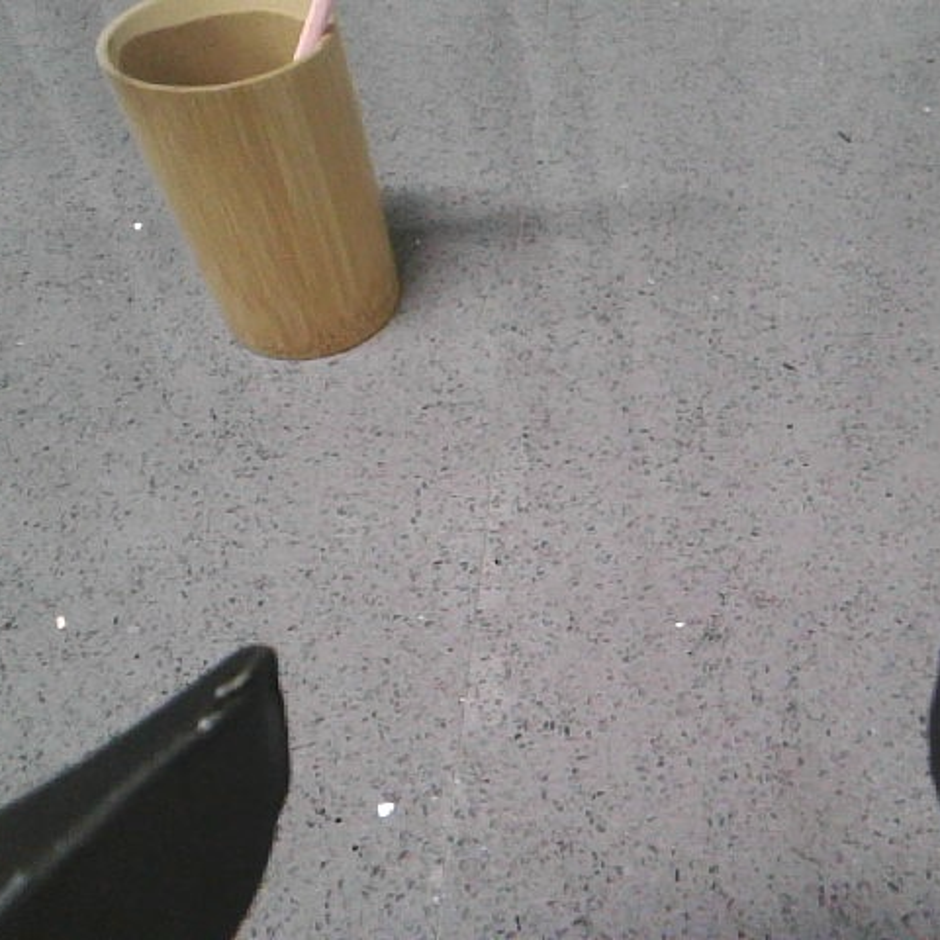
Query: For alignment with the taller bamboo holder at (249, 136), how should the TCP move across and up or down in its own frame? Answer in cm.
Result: left by 12.7 / up by 5.4
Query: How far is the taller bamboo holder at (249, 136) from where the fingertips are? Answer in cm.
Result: 28.4
